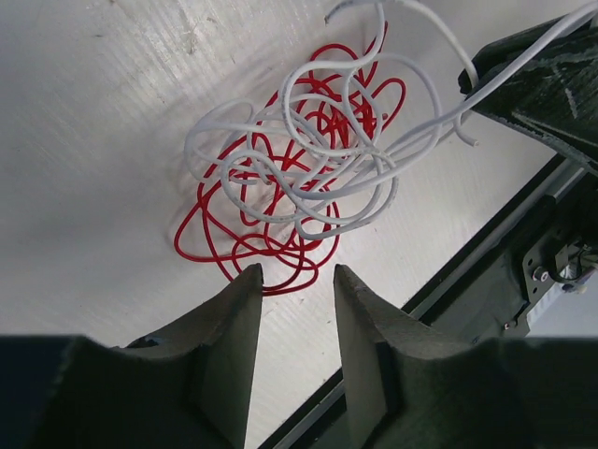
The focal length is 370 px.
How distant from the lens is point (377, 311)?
0.309 feet

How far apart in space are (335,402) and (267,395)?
0.207ft

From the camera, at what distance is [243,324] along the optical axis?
0.334 feet

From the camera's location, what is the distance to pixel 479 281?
0.966 feet

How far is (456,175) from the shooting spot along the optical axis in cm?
24.0

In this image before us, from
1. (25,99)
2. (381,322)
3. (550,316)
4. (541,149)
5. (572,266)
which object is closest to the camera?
(381,322)

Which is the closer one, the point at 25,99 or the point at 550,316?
the point at 25,99

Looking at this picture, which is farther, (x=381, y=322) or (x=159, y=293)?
(x=159, y=293)

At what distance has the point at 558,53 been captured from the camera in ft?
0.287

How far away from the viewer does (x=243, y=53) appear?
0.491 feet

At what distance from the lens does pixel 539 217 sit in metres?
0.306

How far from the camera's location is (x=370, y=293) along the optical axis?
4.34 inches

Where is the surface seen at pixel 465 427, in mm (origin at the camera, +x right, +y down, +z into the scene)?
(18, 22, 40)

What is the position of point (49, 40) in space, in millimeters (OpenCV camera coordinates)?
(-82, -62, 119)

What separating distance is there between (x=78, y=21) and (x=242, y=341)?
0.117m

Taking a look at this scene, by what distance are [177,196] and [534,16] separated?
24.1cm

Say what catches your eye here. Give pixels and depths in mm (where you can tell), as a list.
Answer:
- cables (299,178)
- table (84,140): 133 mm

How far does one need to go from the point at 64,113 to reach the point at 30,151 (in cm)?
1.7
